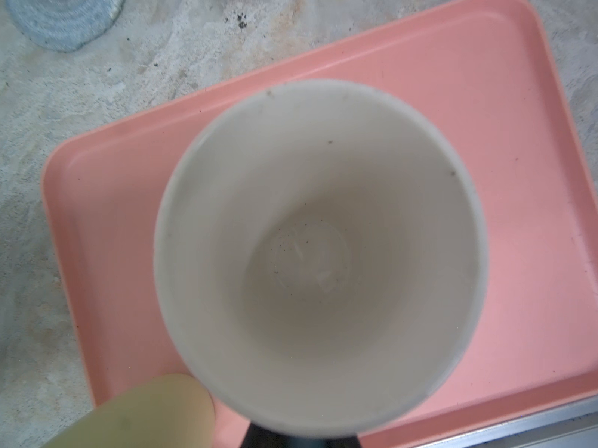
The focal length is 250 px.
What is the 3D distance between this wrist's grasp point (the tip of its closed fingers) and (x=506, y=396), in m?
0.186

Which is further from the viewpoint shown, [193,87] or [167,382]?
[193,87]

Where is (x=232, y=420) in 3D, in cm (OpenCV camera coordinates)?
(-5.1, 14.0, 18.3)

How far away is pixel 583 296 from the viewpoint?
0.597ft

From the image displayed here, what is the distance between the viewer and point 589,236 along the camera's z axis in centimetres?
18.4

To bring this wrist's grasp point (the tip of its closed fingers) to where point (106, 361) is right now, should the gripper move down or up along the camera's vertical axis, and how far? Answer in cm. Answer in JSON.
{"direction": "down", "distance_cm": 4.7}

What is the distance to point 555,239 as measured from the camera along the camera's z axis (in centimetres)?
18.6

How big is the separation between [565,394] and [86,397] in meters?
0.359

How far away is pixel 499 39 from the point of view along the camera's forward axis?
0.198 m

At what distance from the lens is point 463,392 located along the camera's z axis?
18.0 centimetres

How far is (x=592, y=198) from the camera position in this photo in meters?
0.180

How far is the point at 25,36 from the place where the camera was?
0.208m

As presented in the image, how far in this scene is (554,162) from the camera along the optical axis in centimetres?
19.1

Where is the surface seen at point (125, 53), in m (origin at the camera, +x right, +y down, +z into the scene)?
(-0.143, -0.130, 0.212)

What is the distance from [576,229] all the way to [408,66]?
16.4 centimetres

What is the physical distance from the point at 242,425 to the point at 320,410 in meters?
0.165

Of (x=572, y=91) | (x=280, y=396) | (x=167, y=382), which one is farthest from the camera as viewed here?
(x=572, y=91)

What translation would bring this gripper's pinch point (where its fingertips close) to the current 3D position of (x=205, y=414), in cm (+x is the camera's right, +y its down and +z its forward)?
(-6.2, 6.8, 7.6)

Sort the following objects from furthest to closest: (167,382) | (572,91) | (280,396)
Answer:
(572,91) → (167,382) → (280,396)

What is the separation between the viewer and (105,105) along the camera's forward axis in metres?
0.209

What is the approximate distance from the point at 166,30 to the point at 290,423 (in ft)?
0.877

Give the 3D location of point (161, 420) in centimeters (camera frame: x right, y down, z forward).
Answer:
(-7.5, 10.1, 13.1)

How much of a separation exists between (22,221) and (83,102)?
106 mm

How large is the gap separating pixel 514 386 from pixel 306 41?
0.287m

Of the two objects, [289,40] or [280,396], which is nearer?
[280,396]

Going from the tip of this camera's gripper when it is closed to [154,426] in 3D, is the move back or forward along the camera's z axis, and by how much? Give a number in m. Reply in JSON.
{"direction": "forward", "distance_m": 0.034}

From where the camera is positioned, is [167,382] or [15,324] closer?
[167,382]
